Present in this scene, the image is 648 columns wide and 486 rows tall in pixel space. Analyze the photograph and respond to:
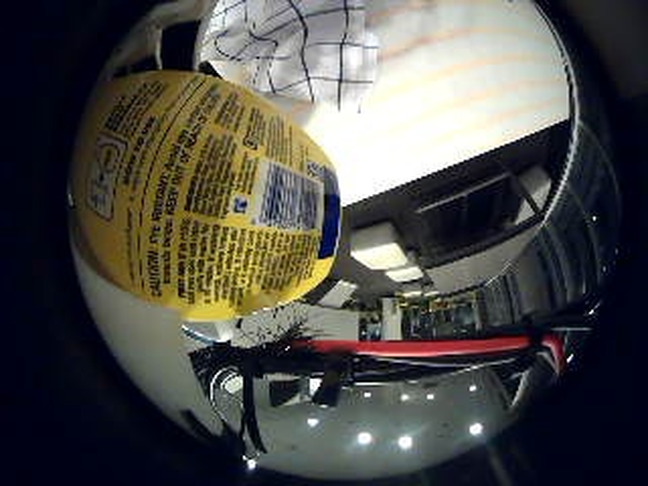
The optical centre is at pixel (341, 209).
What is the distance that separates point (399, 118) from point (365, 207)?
46.33 inches

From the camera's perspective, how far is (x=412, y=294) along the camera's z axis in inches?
142.79

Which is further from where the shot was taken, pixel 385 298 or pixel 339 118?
pixel 385 298

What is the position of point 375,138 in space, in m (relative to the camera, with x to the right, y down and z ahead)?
(0.064, -0.127, 0.287)

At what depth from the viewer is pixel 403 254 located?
4.950ft

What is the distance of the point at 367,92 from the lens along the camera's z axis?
0.189 meters

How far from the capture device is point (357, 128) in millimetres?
273

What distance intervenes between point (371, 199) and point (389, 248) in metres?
0.502

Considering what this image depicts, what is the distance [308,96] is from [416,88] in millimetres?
187

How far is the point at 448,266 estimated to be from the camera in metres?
0.847

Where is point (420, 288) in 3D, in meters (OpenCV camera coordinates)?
(2.061, 2.320, 3.474)

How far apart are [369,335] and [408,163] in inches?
235.11

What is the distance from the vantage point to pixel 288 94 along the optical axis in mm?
212

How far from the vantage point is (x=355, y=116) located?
0.842 feet

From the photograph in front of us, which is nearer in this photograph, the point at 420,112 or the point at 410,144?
the point at 420,112

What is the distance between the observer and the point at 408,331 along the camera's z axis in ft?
12.651

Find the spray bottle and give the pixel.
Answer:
(203, 193)

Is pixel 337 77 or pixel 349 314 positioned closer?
pixel 337 77
